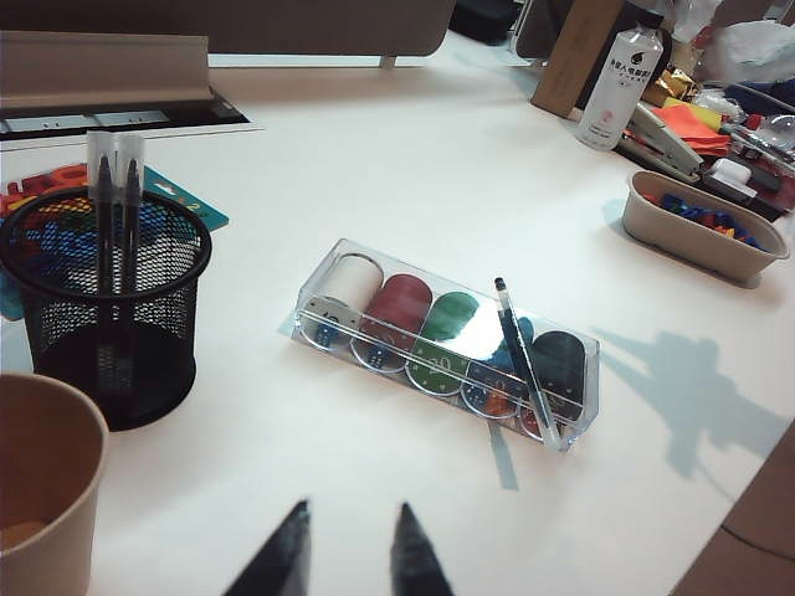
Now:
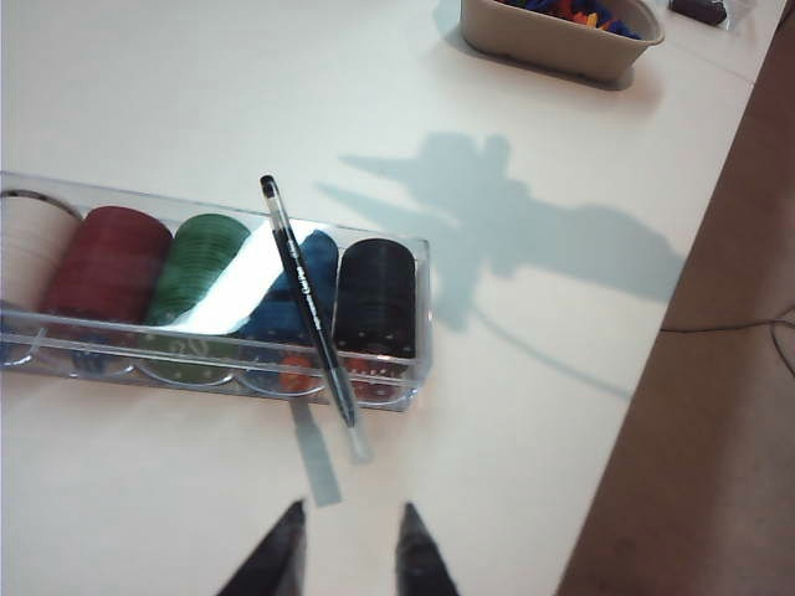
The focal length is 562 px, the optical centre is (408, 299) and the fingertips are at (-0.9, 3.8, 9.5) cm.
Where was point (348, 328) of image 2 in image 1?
[541, 378]
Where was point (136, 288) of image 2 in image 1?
[419, 320]
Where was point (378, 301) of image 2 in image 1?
[563, 366]
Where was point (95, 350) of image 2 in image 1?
[388, 349]
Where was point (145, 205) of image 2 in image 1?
[427, 277]
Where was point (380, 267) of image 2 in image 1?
[566, 348]
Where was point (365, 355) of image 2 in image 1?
[555, 394]
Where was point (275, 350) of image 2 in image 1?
[496, 376]
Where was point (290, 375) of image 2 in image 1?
[495, 399]
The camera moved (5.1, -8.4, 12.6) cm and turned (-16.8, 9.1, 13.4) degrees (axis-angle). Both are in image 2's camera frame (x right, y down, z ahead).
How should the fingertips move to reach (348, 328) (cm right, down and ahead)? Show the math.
Same point in image 1: (541, 378)
Lens distortion: small
Corrected for the turn = (541, 378) rotated by (16.8, -9.1, -13.4) degrees = (445, 191)
Shift in y = 191 - 328 = -137 px
Pixels from centre = 191 - 299 = -108 px
Depth = (focal length · move down - pixels from centre · move ahead) / shift = (562 · (-8.4) - (-108) · 12.6) / (-137) = (-4720.8 - (-1360.8)) / (-137) = -3360 / (-137) = 24.5 cm
Right of the camera = (x - centre x) · depth / focal length = (348 - 408) · 24.5 / 562 = -2.6 cm
Down from the camera = (y - centre y) · depth / focal length = (328 - 299) · 24.5 / 562 = 1.3 cm
From the fingertips = (right, down, depth) - fingertips = (-2.6, 1.3, 24.5) - (-0.9, 3.8, 9.5) = (-1.7, -2.5, 15.0) cm
Is that point where the fingertips would close? no
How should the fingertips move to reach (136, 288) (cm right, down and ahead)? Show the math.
Same point in image 1: (419, 320)
Lens distortion: small
Corrected for the turn = (419, 320) rotated by (16.8, -9.1, -13.4) degrees = (313, 160)
Shift in x = 313 - 136 = 177 px
Pixels from centre = 313 - 408 = -95 px
Depth = (focal length · move right - pixels from centre · move ahead) / shift = (562 · 5.1 - (-95) · 12.6) / 177 = (2866.2 - (-1197)) / 177 = 4063.2 / 177 = 23.0 cm
Right of the camera = (x - centre x) · depth / focal length = (136 - 408) · 23.0 / 562 = -11.1 cm
Down from the camera = (y - centre y) · depth / focal length = (288 - 299) · 23.0 / 562 = -0.5 cm
From the fingertips = (right, down, depth) - fingertips = (-11.1, -0.5, 23.0) - (-0.9, 3.8, 9.5) = (-10.2, -4.3, 13.5) cm
Is that point where the fingertips would close? no
